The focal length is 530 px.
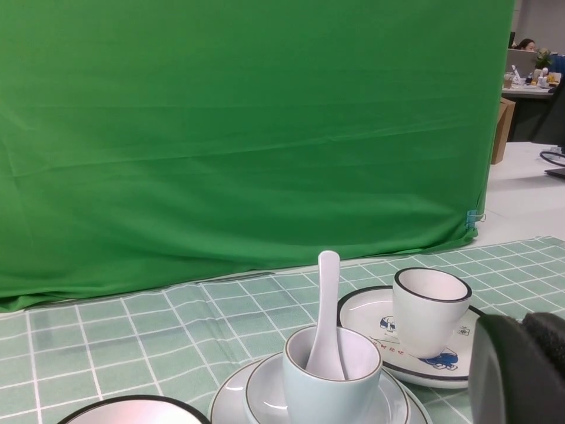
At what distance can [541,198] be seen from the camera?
116.7 centimetres

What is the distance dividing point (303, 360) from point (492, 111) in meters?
0.540

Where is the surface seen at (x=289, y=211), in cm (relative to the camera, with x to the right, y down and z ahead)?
(0.9, 0.0, 70.0)

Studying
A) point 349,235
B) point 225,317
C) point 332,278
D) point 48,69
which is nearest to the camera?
point 332,278

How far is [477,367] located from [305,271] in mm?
618

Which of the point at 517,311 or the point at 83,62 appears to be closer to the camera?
the point at 83,62

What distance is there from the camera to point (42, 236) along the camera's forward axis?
1.909 ft

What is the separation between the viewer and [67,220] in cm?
58.6

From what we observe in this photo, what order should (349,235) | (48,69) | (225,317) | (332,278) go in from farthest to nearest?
(349,235) → (225,317) → (48,69) → (332,278)

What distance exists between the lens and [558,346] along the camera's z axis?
96 millimetres

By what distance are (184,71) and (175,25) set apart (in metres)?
0.047

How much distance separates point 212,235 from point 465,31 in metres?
0.431

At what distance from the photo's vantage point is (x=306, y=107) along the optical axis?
65.4 centimetres

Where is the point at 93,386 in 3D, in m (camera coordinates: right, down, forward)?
(-0.166, 0.154, 0.478)

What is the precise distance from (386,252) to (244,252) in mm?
234

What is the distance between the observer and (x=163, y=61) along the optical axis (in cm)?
56.7

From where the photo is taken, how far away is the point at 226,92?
607 millimetres

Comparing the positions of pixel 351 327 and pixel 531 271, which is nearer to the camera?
pixel 351 327

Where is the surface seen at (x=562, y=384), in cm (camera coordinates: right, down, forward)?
(4.7, 2.9, 8.7)

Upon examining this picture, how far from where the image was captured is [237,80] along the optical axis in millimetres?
606

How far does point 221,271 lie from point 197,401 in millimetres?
241

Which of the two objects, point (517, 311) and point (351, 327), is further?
point (517, 311)

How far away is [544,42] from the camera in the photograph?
4.828m
